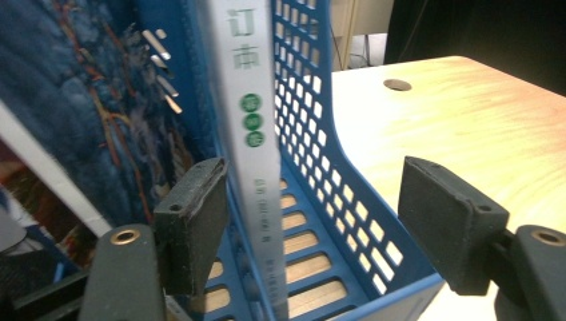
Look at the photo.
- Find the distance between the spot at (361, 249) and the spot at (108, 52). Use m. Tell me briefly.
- The spot at (361, 249) and the spot at (108, 52) are 0.203 m apart.
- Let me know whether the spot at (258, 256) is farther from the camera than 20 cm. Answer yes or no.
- No
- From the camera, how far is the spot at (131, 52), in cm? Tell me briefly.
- Looking through the camera, the spot at (131, 52) is about 20.9 cm away.
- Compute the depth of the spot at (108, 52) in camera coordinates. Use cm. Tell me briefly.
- The camera is separated from the spot at (108, 52) by 16.7 cm.
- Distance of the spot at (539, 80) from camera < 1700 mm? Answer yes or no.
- Yes
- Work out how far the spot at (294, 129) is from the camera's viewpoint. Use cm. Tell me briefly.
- From where the picture was taken, the spot at (294, 129) is about 28.2 cm away.
